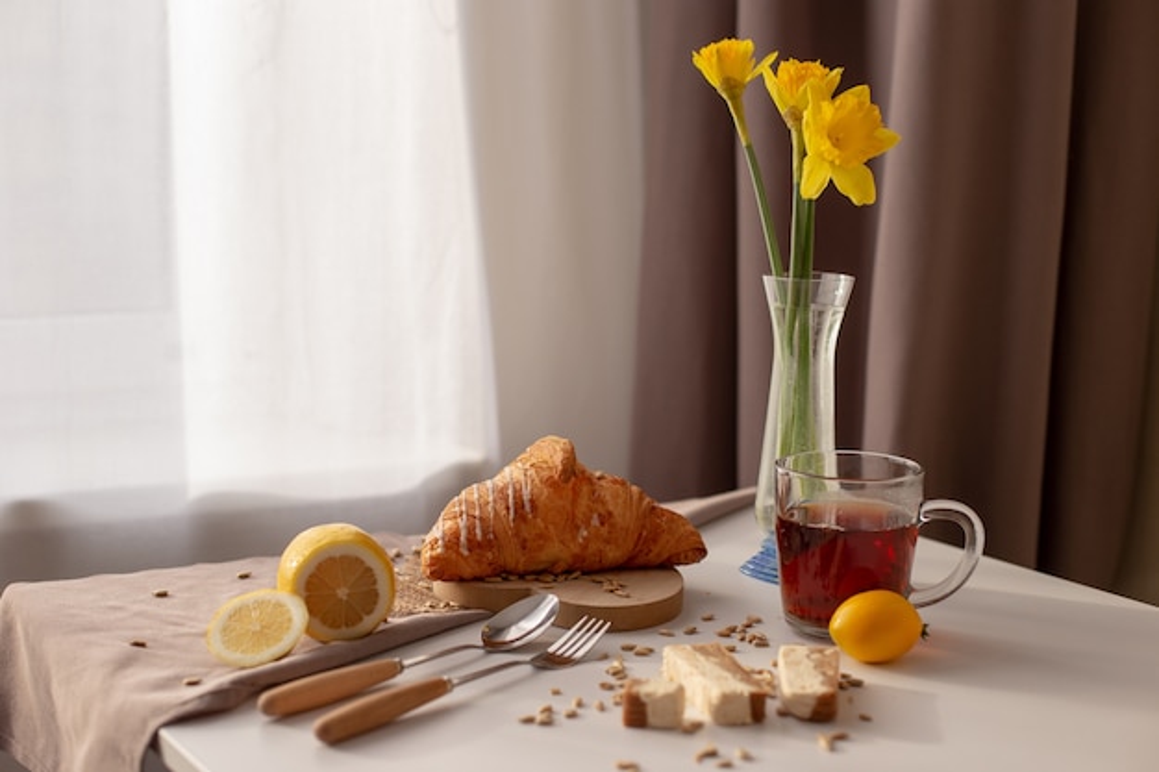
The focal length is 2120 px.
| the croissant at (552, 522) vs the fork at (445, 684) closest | the fork |
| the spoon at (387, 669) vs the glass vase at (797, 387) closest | the spoon |
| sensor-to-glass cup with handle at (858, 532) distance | 1.2 m |
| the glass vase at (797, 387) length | 0.2 m |
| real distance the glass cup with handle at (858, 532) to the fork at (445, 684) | 0.3 m |
